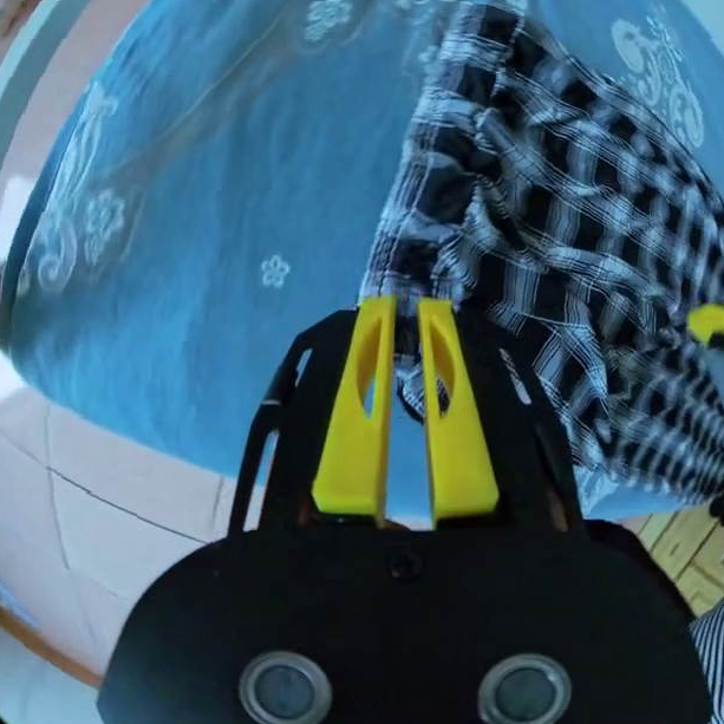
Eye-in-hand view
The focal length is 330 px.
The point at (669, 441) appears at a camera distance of 42.8 centimeters.
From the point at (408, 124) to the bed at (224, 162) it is 16.6 centimeters.
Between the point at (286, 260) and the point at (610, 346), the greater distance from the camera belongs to the point at (610, 346).
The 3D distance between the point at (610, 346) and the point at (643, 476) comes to 28.2 centimeters.
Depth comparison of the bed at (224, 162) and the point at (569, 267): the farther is the point at (569, 267).
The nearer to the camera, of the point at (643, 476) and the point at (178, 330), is the point at (178, 330).
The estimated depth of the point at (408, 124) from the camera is 25.1 centimeters.
